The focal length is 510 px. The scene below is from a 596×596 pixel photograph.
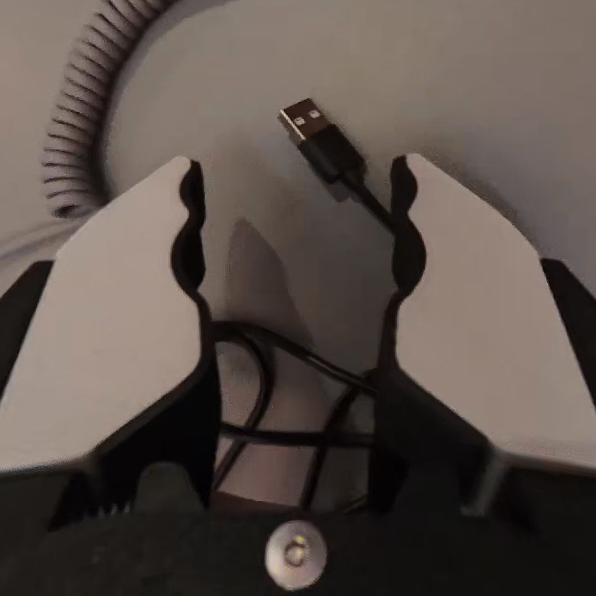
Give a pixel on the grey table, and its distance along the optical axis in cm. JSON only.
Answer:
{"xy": [553, 51], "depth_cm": 13.7}

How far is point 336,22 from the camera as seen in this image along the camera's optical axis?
0.15 meters

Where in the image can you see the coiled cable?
[118, 45]

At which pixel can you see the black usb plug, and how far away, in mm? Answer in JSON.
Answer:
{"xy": [312, 130], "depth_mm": 151}

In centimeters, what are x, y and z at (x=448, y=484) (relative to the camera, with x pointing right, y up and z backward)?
(1.7, -2.0, -6.3)

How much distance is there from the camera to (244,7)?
0.525 feet

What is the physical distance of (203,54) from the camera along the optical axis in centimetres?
16.5

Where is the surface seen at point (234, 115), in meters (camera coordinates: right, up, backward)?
(-0.021, 0.063, -0.164)

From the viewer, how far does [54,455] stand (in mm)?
67

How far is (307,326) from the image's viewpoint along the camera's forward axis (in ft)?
0.54

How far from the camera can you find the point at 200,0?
0.16 meters

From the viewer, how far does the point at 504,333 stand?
3.11 inches

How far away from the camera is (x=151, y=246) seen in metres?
0.09
